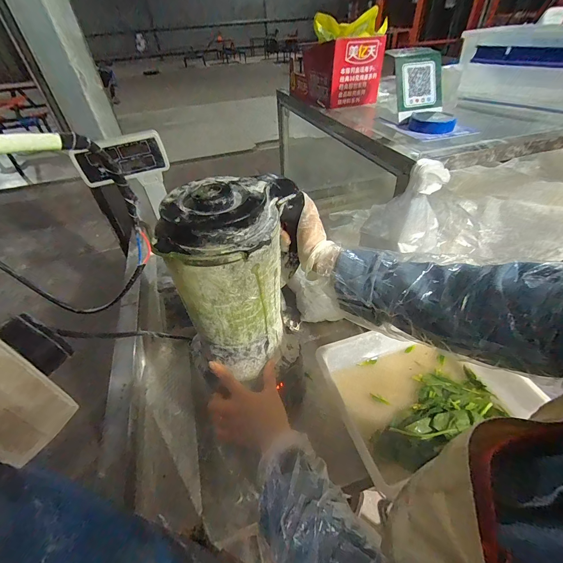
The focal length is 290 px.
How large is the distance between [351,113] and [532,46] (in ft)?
1.056

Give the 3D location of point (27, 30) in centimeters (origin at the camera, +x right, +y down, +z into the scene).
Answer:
(-67.5, -66.6, 76.2)

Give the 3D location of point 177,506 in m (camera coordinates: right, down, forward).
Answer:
(-0.181, 0.392, 0.498)

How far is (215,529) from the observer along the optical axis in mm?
479

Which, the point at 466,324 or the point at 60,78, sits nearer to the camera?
the point at 466,324

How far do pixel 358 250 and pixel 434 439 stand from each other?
1.284ft

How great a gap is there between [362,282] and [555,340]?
18.1cm

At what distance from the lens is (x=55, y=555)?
0.131 metres

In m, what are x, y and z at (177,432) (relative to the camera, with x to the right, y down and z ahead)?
(-0.213, 0.311, 0.589)

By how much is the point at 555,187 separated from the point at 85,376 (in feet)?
4.478

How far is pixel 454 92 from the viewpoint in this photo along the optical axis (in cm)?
64.2

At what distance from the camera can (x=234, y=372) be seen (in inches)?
17.53

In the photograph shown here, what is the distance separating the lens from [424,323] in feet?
0.993

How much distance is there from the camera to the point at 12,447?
0.390 feet

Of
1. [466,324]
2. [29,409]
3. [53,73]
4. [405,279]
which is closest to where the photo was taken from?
[29,409]

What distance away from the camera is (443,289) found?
0.307 metres

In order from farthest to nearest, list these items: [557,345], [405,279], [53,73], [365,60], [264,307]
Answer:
[53,73] > [365,60] > [264,307] > [405,279] > [557,345]

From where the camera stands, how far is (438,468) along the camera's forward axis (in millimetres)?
243

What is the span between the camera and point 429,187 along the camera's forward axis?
0.425 metres

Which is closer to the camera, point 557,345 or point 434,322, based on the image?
point 557,345

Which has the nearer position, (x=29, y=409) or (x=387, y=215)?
(x=29, y=409)

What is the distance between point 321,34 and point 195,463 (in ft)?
3.100

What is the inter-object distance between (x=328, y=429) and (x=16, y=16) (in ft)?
4.170
